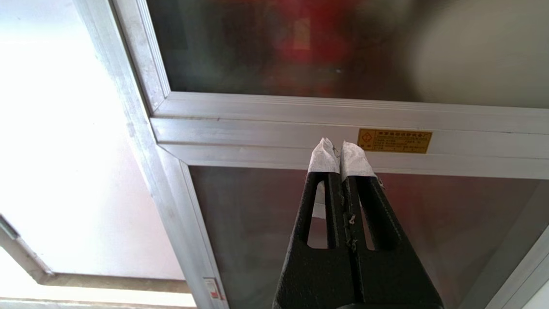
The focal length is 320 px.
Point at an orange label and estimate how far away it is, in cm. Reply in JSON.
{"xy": [394, 140], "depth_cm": 39.6}
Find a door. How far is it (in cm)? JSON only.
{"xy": [339, 42], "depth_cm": 33.1}
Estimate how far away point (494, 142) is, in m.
0.39
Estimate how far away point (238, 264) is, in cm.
59.4
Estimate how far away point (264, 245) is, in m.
0.55
